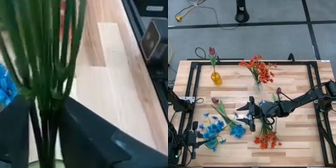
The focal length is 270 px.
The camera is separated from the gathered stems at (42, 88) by 10 centimeters.
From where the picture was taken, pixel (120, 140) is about 7 centimeters away.
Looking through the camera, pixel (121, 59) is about 41 centimeters away.
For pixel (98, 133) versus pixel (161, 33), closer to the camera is pixel (98, 133).
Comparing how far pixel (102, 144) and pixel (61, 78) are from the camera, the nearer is pixel (102, 144).
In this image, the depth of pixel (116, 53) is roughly 42 centimeters.
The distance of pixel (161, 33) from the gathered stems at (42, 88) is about 30 centimeters.
